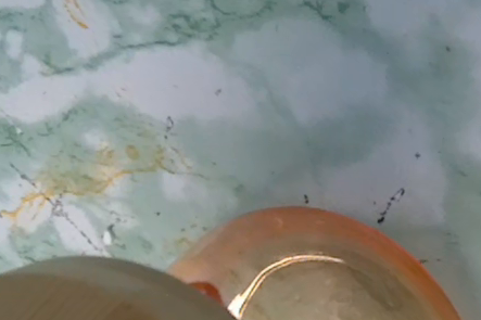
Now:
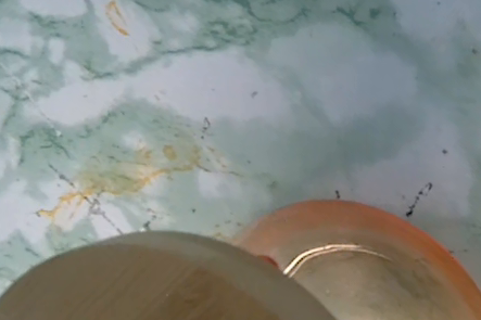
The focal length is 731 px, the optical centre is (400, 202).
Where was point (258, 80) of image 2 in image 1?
[223, 77]
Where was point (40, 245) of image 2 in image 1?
[3, 247]
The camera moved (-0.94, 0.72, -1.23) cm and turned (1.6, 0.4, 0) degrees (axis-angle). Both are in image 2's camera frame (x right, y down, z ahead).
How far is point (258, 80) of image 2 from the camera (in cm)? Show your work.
Match in image 1: (223, 77)
Lens distortion: small, but non-square pixels can throw off triangulation
Estimated depth: about 22.6 cm
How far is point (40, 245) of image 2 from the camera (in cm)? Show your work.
Match in image 1: (3, 247)
Lens distortion: small
With the camera's turn undone = (3, 247) rotated by (-1.6, -0.4, 0) degrees = (-4, 268)
Parallax in x = -4 - 40 = -44 px
Pixels from centre = -4 - 400 = -404 px
Depth = (focal length * move right - pixels from centre * move ahead) / parallax = (731 * (-0.94) - (-404) * (-1.23)) / (-44) = (-687.14 - 496.92) / (-44) = -1184.06 / (-44) = 26.9 cm
